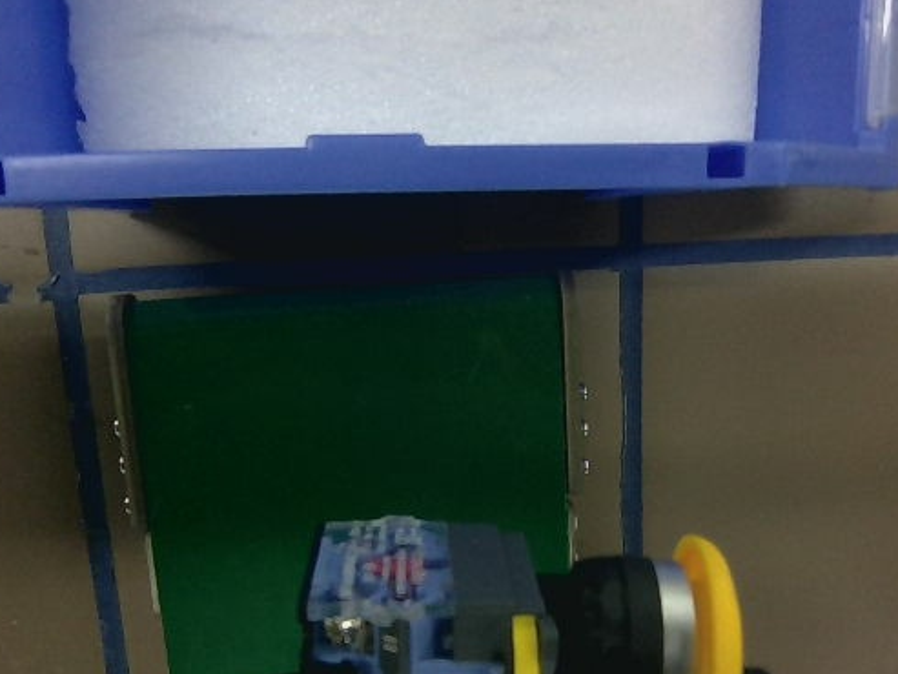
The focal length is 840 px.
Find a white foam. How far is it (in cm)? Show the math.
Pixel: (193, 55)
Endpoints: (71, 57), (756, 57)
Size in pixels = 756 - 71 = 685 px
True size ≈ 25.5 cm
Depth = focal length × true size / size in pixels = 840 × 25.5 / 685 = 31.3 cm
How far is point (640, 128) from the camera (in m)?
0.325
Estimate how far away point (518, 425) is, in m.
0.302
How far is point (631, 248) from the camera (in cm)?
36.3
